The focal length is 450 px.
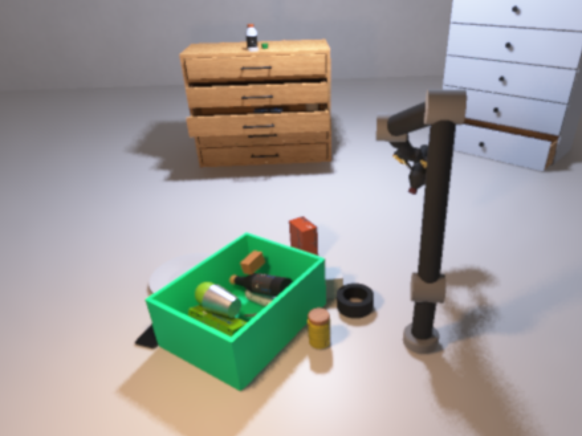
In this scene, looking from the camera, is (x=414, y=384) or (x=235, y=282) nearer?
(x=414, y=384)

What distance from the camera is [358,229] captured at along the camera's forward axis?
1.765 metres

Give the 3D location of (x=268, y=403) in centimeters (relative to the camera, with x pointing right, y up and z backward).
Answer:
(-5.4, -44.9, -106.5)

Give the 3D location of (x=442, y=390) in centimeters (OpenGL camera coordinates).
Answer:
(37.3, -42.5, -105.9)

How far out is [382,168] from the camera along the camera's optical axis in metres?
2.284

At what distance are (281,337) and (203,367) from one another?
0.216m

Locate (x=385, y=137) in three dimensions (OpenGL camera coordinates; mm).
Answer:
(253, 215, -1208)

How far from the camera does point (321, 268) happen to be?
1.295 meters

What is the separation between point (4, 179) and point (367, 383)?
2174 mm

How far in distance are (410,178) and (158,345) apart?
91.7 centimetres

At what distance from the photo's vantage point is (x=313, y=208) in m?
1.944

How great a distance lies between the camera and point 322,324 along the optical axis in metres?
1.165

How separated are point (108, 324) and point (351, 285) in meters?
0.741

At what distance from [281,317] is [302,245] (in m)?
0.377

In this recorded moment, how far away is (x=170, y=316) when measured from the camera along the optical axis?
1141 millimetres

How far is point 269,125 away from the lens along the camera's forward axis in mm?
2073

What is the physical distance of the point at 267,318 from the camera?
112.1cm

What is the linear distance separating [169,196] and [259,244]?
2.782 feet

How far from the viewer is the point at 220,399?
3.566ft
